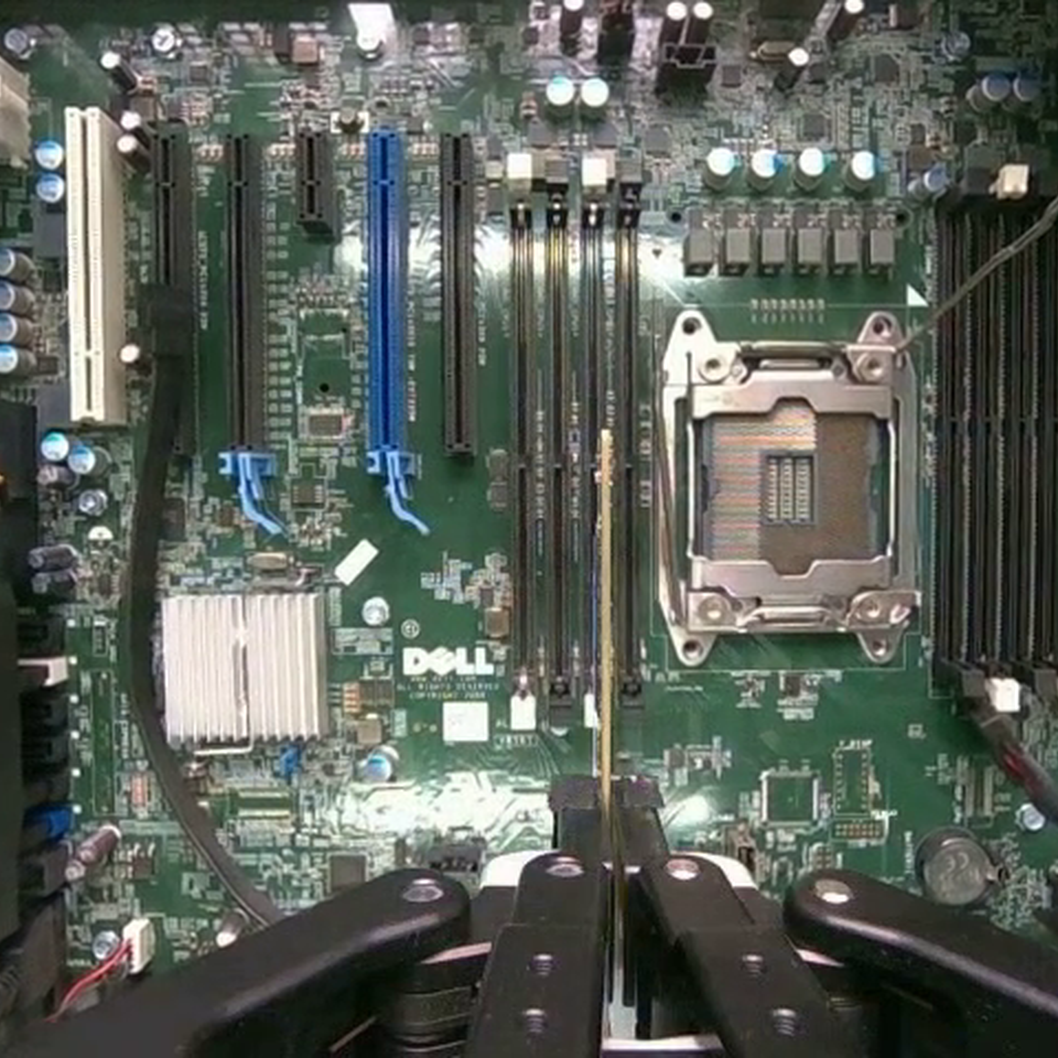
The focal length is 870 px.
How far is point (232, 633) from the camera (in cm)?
24.8
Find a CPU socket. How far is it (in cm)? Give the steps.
Location: (785, 439)
Endpoints: (787, 342), (787, 631)
Size in pixels = 631 - 342 = 289 px
Real size: about 8.4 cm
Depth = focal length * real size / size in pixels = 870 * 8.4 / 289 = 25.3 cm
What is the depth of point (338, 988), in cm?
8.8
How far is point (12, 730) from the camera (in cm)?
22.9
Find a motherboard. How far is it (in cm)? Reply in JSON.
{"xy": [486, 247], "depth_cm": 25.3}
